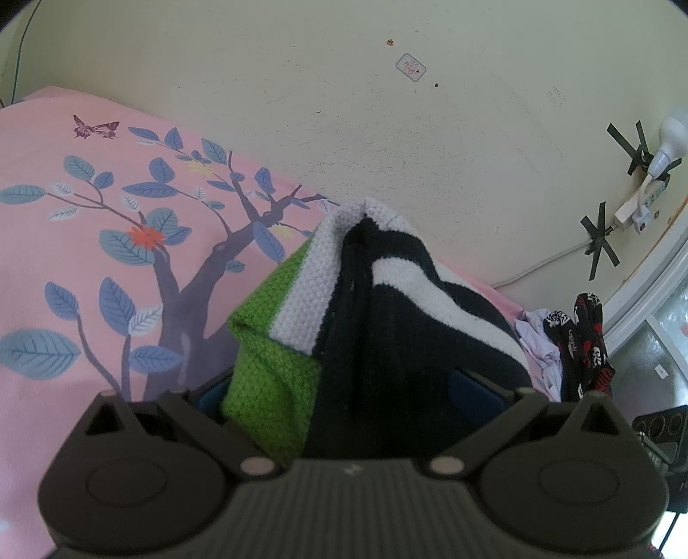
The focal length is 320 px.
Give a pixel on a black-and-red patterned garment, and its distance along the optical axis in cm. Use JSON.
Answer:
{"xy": [586, 339], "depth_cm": 40.5}

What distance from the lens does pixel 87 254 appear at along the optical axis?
0.135 m

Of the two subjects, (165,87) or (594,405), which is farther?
(165,87)

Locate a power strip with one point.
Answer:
(641,202)

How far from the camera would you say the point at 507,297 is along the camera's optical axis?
0.588m

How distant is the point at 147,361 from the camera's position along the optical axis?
12.3cm

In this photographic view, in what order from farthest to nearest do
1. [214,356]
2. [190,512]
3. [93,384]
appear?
[214,356], [93,384], [190,512]

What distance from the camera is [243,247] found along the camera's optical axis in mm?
239

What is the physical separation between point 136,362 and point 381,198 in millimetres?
376

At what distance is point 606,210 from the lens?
18.69 inches

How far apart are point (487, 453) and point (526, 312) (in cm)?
60.5

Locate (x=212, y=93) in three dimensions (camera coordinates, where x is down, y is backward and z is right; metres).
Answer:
(-0.238, -0.299, -0.165)

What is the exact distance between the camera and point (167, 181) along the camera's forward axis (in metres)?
0.241

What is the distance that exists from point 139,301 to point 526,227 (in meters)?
0.550

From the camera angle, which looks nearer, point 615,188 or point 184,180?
point 184,180

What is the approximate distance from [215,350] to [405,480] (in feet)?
0.416

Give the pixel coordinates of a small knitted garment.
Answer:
[387,301]

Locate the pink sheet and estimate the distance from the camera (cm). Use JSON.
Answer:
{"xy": [86, 280], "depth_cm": 12.6}

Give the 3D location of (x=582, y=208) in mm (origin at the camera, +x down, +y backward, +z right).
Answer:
(-160, -470, 431)

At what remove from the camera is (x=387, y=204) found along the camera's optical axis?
43.4 centimetres

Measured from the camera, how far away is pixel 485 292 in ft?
1.770
